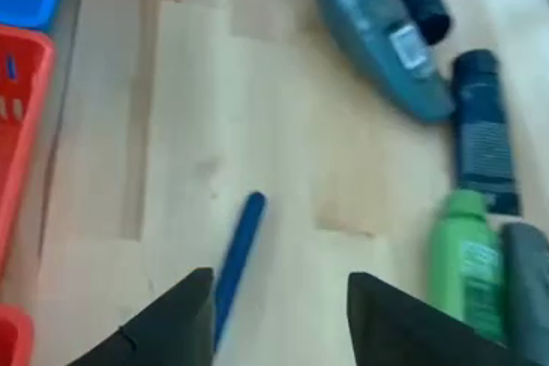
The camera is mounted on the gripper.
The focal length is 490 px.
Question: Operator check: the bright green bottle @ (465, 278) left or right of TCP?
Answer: right

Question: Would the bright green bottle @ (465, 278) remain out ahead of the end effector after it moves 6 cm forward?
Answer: yes

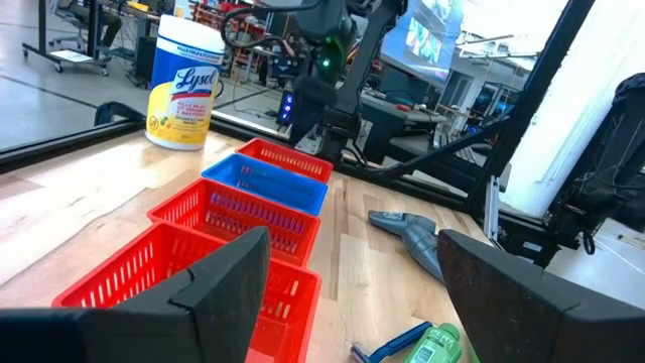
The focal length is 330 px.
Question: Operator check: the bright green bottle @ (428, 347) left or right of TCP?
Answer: right

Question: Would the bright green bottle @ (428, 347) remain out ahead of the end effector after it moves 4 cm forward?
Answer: yes

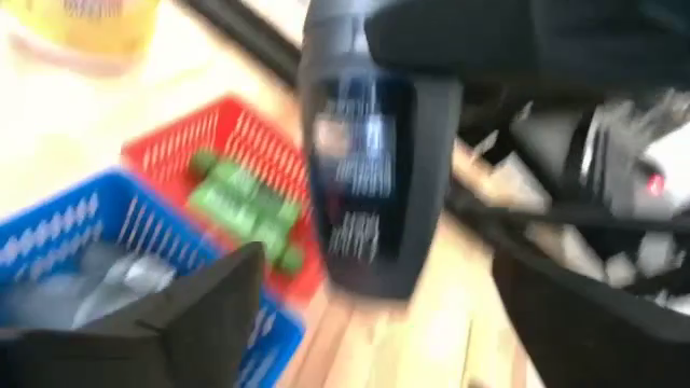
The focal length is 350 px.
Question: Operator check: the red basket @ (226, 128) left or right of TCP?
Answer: left

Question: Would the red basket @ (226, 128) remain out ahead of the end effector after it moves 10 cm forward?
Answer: yes

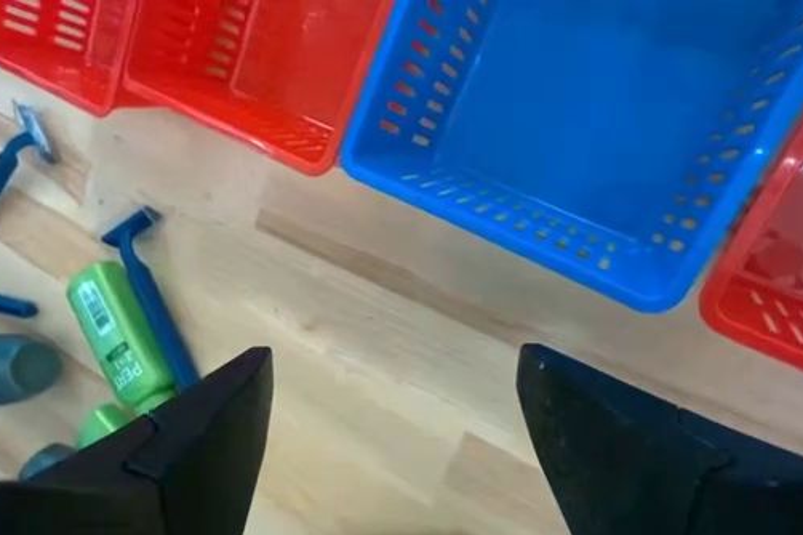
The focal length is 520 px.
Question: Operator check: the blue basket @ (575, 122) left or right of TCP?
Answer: right

